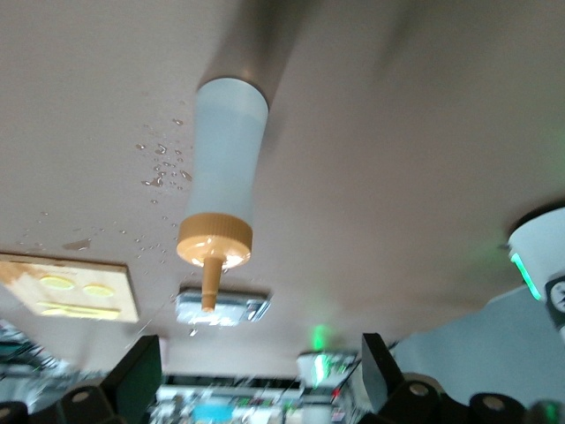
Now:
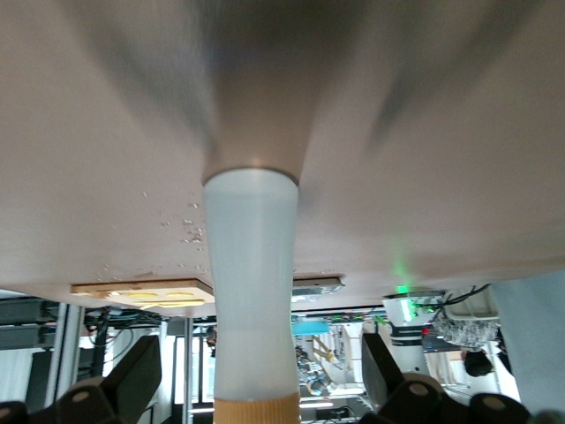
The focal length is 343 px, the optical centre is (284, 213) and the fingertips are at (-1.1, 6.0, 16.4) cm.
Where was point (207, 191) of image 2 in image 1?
[202, 93]
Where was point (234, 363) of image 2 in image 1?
[203, 193]
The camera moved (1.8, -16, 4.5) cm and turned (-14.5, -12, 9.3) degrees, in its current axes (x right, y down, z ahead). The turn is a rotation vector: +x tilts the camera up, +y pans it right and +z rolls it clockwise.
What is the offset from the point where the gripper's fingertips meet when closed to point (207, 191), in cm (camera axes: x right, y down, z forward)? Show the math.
Same point in image 1: (202, 93)
Lens distortion: small
Corrected for the turn = (202, 93) rotated by (14.5, 12, -9.3) degrees = (243, 2)
Parallax in y = 2 − 191 = -189 px
Pixels from centre = 2 − 213 = -211 px
Depth = (focal length × move down − pixels from centre × move ahead) ÷ parallax = (343 × (-16) − (-211) × 4.5) ÷ (-189) = (-5488 − (-949.5)) ÷ (-189) = -4538.5 ÷ (-189) = 24.0 cm
Right of the camera = (x − centre x) × depth ÷ focal length = (207 − 284) × 24.0 ÷ 343 = -5.4 cm
Down from the camera = (y − centre y) × depth ÷ focal length = (191 − 213) × 24.0 ÷ 343 = -1.5 cm
From the fingertips = (right, down, depth) − fingertips = (-5.4, -1.5, 24.0) − (-1.1, 6.0, 16.4) = (-4.3, -7.5, 7.6) cm
Between the fingers? no
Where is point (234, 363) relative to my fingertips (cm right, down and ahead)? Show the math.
Same point in image 1: (203, 193)
Lens distortion: small
Corrected for the turn = (203, 193) rotated by (14.5, 12, -9.3) degrees = (265, 113)
Parallax in y = 113 − 363 = -250 px
Pixels from centre = 113 − 213 = -100 px
Depth = (focal length × move down − pixels from centre × move ahead) ÷ parallax = (343 × (-16) − (-100) × 4.5) ÷ (-250) = (-5488 − (-450)) ÷ (-250) = -5038 ÷ (-250) = 20.2 cm
Right of the camera = (x − centre x) × depth ÷ focal length = (234 − 284) × 20.2 ÷ 343 = -2.9 cm
Down from the camera = (y − centre y) × depth ÷ focal length = (363 − 213) × 20.2 ÷ 343 = 8.8 cm
From the fingertips = (right, down, depth) − fingertips = (-2.9, 8.8, 20.2) − (-1.1, 6.0, 16.4) = (-1.8, 2.8, 3.8) cm
Between the fingers? no
